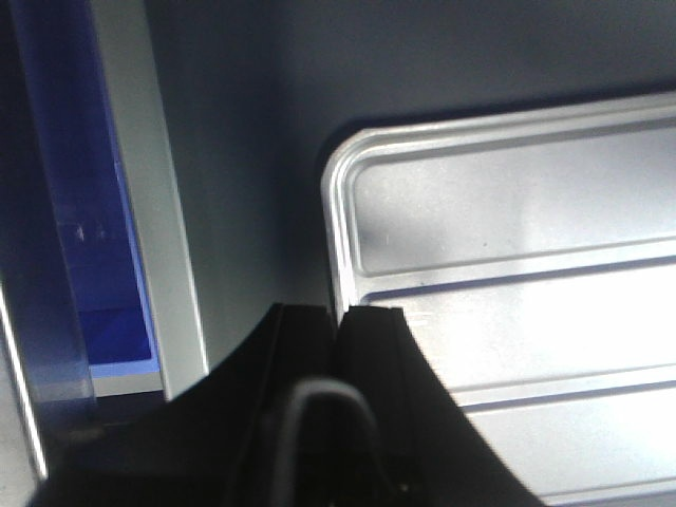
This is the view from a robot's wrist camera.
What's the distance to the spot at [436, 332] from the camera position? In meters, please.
Roughly 0.159m from the viewpoint.
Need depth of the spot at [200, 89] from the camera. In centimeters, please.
Roughly 14.3cm from the viewpoint.
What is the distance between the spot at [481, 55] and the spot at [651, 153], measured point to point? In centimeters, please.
Estimated: 5.7cm.
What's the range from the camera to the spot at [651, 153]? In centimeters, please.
14.8cm from the camera.
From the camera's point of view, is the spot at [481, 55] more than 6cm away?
Yep
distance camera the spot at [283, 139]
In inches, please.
I'd estimate 5.8in.
